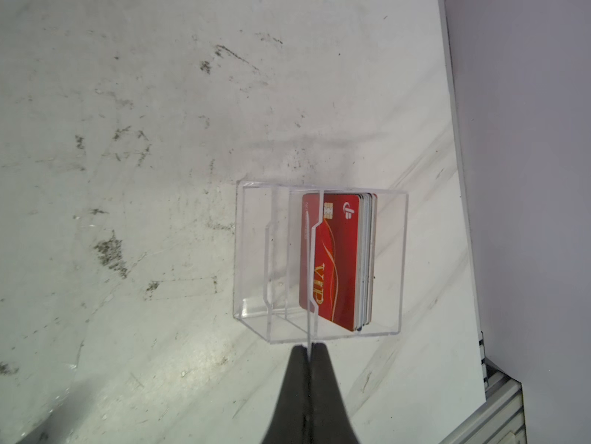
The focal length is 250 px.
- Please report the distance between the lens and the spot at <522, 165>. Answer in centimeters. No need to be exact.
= 29
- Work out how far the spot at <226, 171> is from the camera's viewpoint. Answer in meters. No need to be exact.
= 0.20
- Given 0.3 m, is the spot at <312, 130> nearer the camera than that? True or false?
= True
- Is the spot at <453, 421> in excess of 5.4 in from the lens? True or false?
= True
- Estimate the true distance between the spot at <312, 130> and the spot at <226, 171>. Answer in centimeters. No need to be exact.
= 8
